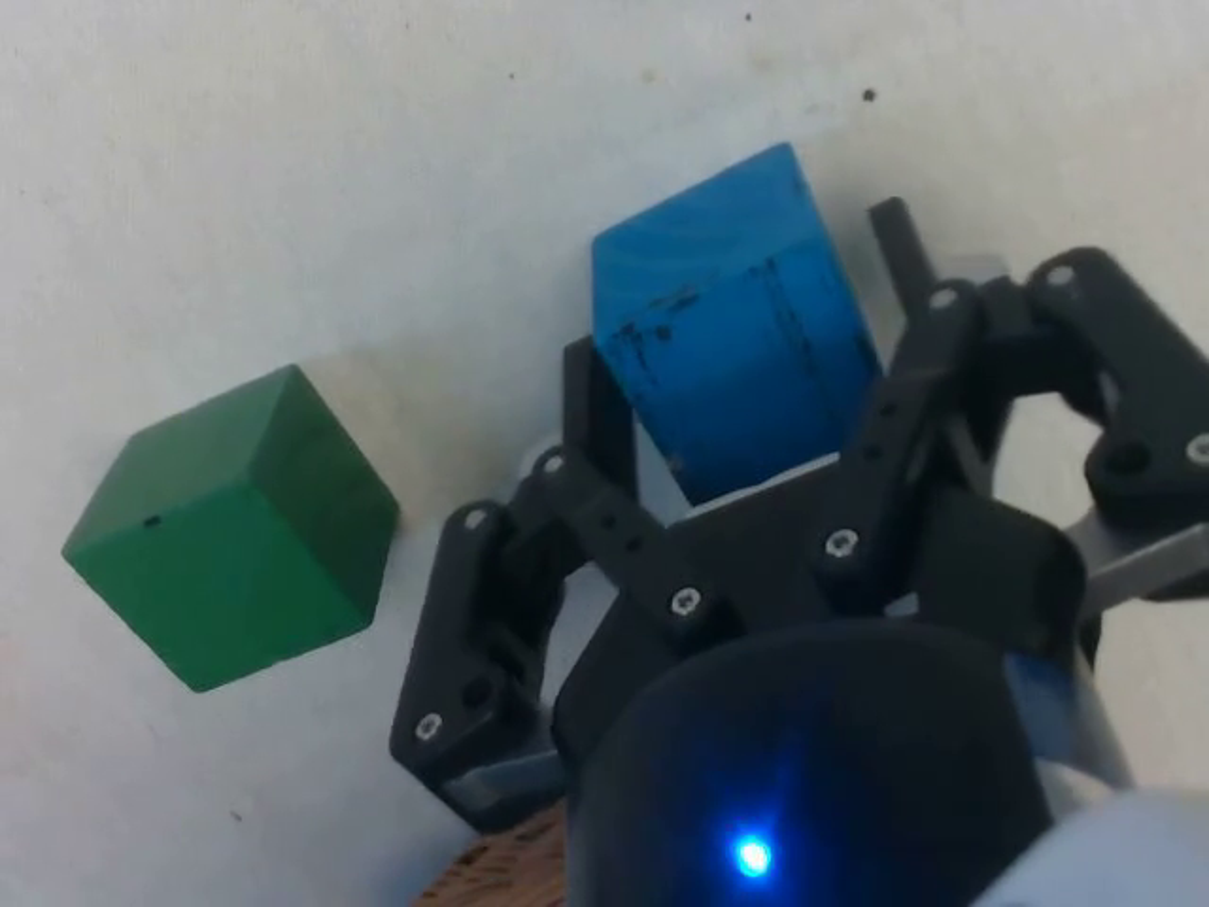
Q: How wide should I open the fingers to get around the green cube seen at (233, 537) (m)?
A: roughly 0.067 m
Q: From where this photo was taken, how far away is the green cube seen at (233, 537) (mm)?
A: roughly 252 mm
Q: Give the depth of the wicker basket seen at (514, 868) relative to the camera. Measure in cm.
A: roughly 33.6 cm
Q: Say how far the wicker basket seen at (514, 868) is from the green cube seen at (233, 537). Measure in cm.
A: roughly 14.2 cm
